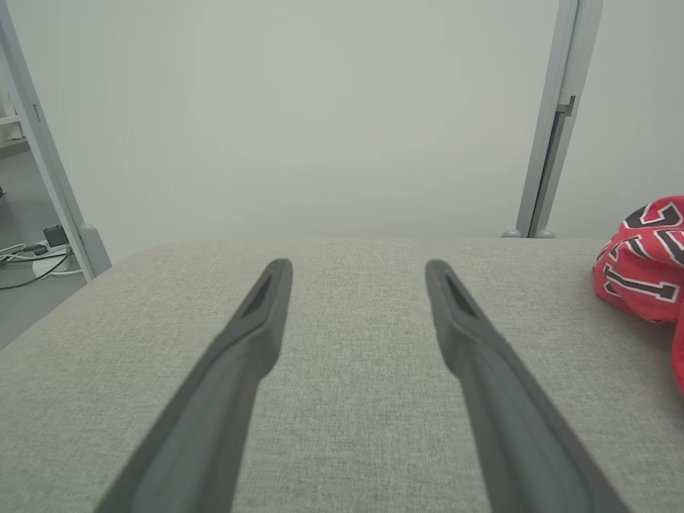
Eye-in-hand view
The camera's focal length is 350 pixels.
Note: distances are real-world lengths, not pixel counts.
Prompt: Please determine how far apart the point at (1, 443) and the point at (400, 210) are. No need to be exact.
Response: The distance is about 62 centimetres.

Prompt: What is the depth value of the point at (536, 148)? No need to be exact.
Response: About 61 centimetres.

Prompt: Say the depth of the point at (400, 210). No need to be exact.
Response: 71 centimetres.

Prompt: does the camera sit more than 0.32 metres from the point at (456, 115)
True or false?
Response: True

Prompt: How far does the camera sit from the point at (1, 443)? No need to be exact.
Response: 22 centimetres.

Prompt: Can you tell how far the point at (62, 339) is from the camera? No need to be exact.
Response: About 31 centimetres.

